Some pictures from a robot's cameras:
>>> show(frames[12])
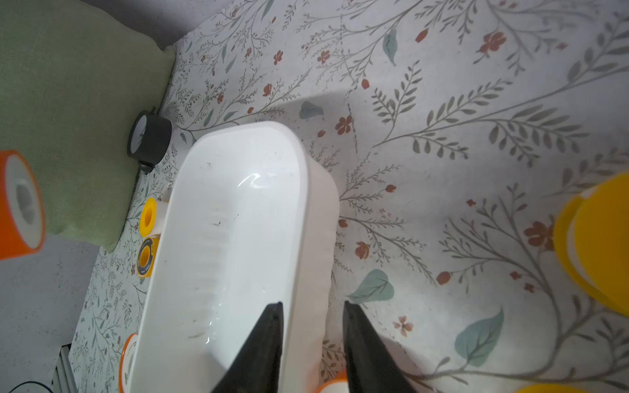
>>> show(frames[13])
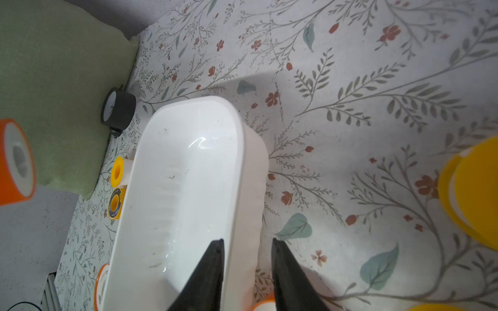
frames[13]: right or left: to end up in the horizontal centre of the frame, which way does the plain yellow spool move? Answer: Right.
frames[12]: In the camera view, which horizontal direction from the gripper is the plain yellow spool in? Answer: Left.
